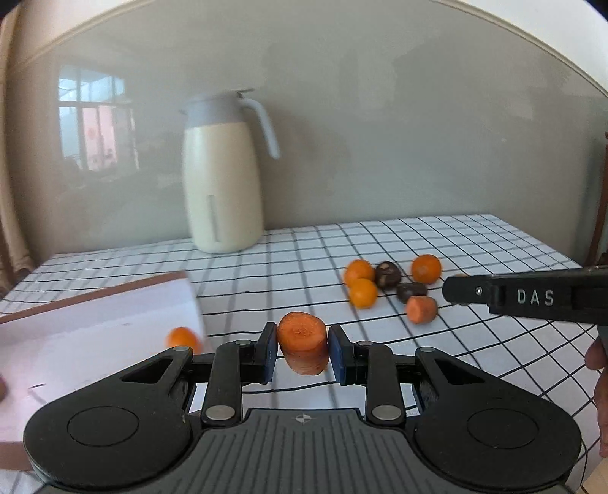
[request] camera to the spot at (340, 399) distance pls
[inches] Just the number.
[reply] 8.2
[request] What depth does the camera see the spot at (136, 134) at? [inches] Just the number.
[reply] 18.3
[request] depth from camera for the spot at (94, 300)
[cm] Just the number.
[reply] 27.9
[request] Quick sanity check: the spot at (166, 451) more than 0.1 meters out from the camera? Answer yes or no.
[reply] No.
